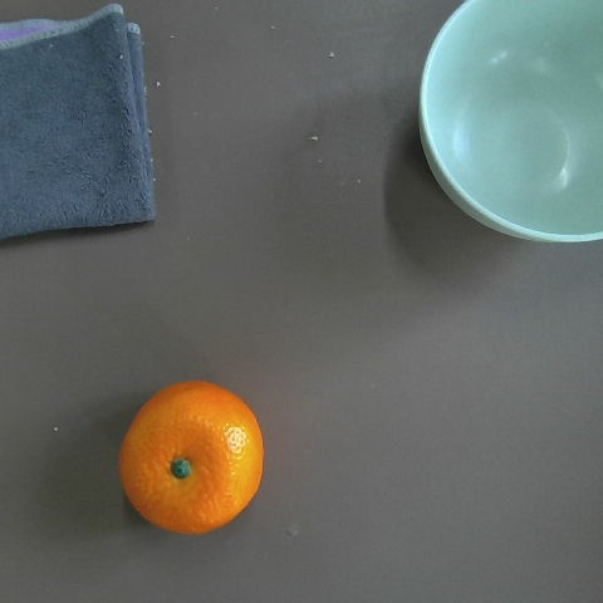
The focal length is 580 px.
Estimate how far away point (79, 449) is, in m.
0.324
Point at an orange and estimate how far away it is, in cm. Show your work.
Pixel: (192, 457)
Endpoints: (192, 381), (192, 533)
Apparent size = 533 - 381 = 152 px
Real size: about 7.1 cm
Depth = focal length * real size / apparent size = 580 * 7.1 / 152 = 27.1 cm
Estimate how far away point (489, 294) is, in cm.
32.3
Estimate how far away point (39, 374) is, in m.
0.329
